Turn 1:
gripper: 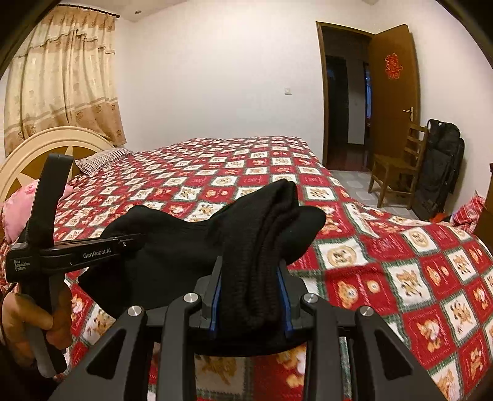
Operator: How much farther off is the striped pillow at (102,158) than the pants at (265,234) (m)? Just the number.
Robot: 1.19
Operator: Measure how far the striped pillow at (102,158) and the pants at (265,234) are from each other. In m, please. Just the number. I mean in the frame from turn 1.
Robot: 1.87
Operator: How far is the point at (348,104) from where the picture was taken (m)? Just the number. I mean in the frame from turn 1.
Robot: 3.11
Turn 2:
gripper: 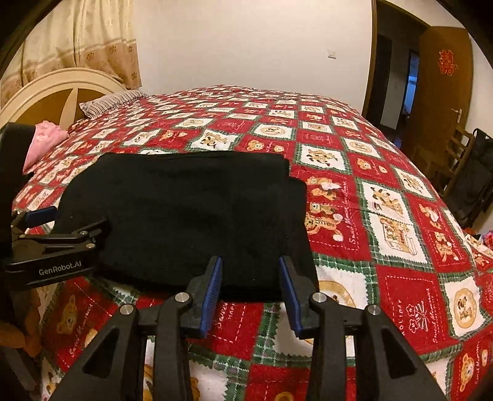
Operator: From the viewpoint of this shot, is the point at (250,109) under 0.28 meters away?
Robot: Nope.
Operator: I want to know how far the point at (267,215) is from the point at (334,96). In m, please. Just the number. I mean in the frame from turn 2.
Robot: 2.17
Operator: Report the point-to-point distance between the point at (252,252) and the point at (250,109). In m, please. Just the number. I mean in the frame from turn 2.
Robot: 0.55
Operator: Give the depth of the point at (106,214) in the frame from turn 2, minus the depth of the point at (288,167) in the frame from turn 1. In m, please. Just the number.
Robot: -0.56
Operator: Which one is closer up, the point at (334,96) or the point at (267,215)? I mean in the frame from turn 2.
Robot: point at (267,215)
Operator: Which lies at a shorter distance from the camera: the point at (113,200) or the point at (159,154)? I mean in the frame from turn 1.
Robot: point at (113,200)
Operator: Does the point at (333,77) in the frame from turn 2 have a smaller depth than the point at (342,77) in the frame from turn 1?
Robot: Yep.
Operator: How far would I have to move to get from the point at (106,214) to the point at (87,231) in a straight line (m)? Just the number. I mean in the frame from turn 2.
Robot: 0.03
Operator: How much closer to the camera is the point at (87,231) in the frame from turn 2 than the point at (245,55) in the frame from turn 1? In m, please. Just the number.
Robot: 1.55
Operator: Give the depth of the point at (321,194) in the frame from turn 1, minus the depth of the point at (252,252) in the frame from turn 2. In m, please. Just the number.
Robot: 0.37
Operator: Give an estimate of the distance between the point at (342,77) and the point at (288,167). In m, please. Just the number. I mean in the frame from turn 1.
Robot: 3.80
